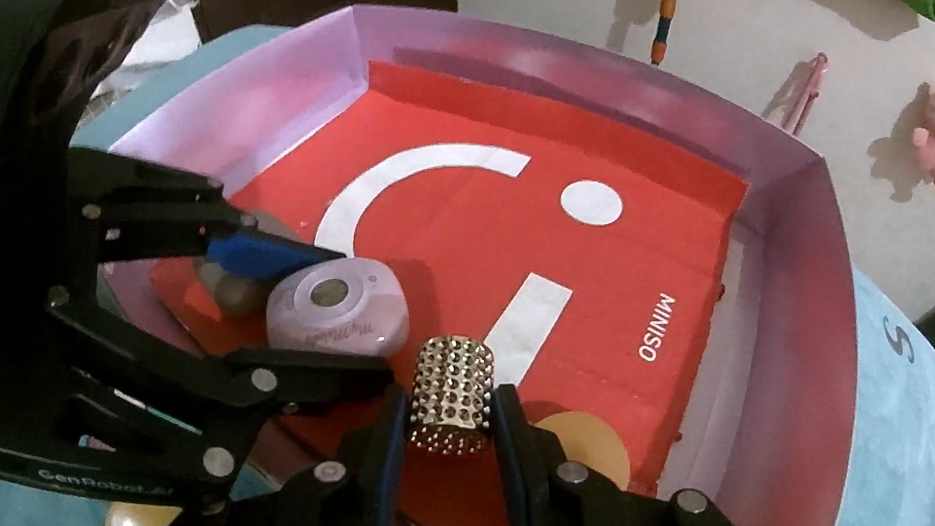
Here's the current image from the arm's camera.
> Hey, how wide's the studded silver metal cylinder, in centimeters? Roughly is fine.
2 centimetres
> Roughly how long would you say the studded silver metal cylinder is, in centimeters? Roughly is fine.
4 centimetres
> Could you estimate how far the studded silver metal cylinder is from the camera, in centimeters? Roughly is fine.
12 centimetres
